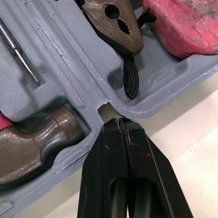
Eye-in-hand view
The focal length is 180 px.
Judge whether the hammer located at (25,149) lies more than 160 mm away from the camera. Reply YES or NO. NO.
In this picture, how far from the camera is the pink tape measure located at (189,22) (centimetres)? ~9.9 cm.
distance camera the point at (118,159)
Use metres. ~0.063 m.
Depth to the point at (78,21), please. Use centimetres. ~10.2 cm.
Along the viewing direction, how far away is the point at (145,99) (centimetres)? ~10.2 cm.
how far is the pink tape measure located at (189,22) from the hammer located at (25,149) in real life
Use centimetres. ~11.1 cm.
